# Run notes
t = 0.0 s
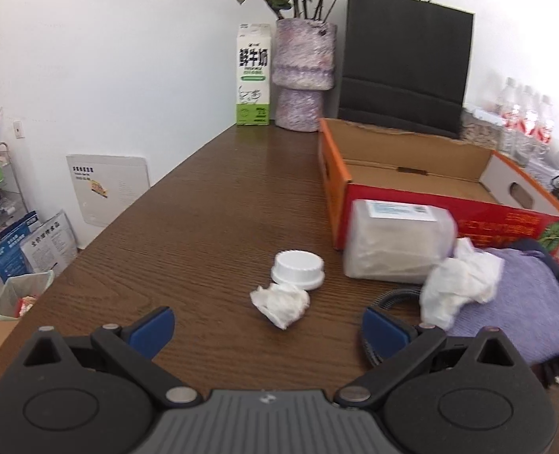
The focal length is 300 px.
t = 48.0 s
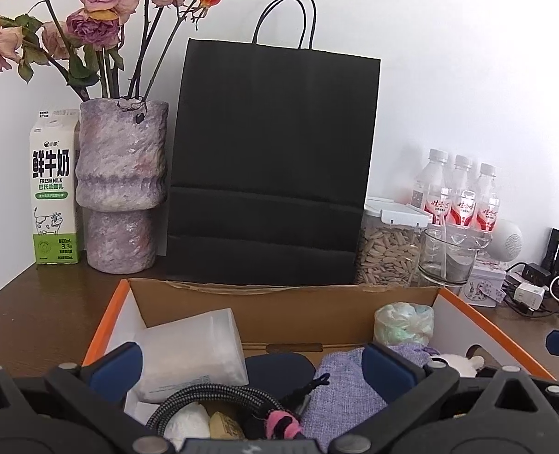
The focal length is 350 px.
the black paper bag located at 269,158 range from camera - 43.5cm
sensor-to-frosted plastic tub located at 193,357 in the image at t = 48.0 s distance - 22.7cm
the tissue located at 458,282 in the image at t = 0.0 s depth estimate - 17.8cm
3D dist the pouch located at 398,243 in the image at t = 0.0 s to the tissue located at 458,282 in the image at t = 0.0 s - 5.6cm
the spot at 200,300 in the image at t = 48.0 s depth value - 29.9cm
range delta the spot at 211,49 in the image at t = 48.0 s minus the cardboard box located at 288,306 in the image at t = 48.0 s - 8.6cm
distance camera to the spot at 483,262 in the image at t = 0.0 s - 17.7cm
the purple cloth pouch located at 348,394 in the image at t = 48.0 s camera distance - 22.0cm
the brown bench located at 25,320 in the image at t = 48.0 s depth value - 29.7cm
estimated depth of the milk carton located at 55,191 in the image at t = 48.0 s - 42.2cm
